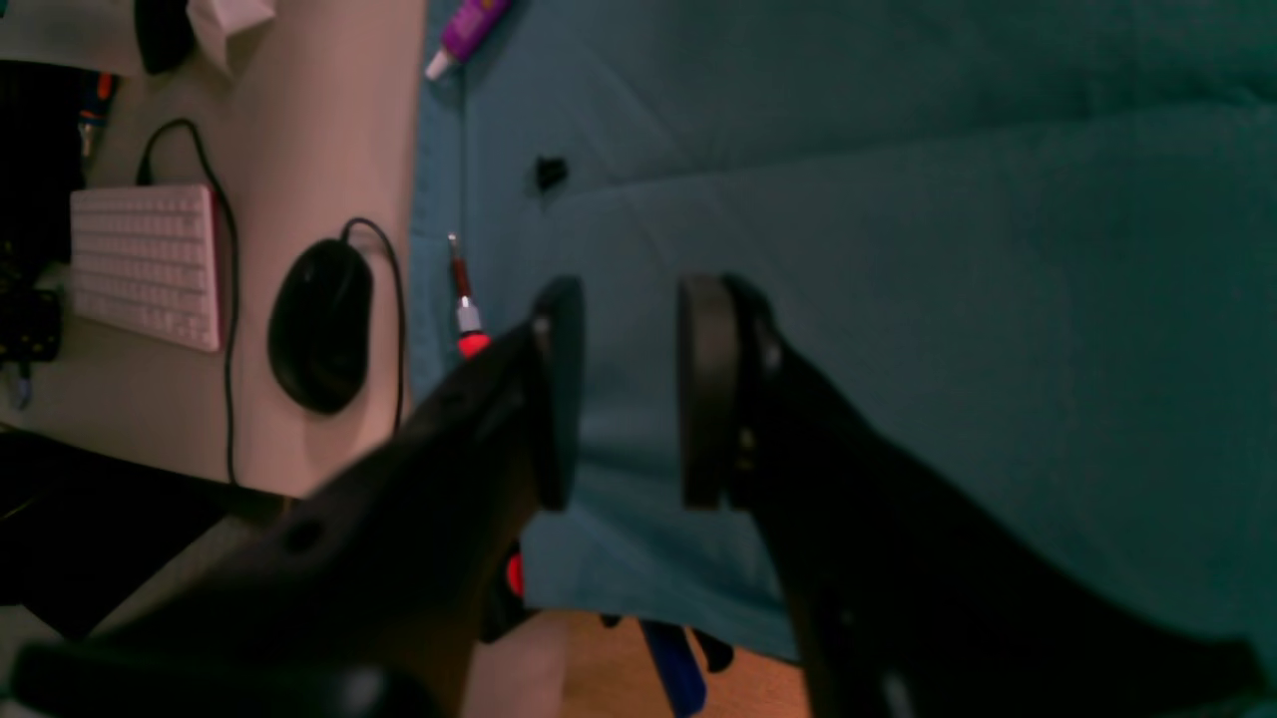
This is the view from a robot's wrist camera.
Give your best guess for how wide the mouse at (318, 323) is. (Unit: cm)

5.7 cm

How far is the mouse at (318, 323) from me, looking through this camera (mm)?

314 mm

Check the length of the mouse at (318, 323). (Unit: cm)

10.3 cm

